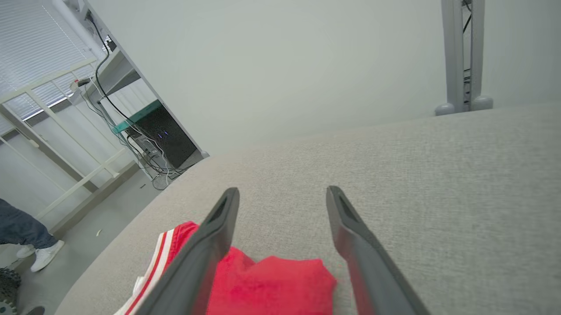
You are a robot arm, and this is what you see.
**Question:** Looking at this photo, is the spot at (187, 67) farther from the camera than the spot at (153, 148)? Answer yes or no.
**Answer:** no

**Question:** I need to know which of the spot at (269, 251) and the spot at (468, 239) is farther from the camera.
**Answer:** The spot at (269, 251) is the farther one.

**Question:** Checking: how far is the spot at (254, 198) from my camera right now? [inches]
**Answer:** 13.2 inches, roughly.

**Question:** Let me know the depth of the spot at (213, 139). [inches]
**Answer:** Roughly 34.7 inches.

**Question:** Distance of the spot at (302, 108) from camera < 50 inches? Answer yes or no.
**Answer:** yes

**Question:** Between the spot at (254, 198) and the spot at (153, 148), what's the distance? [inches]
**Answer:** Best guess: 51.8 inches.

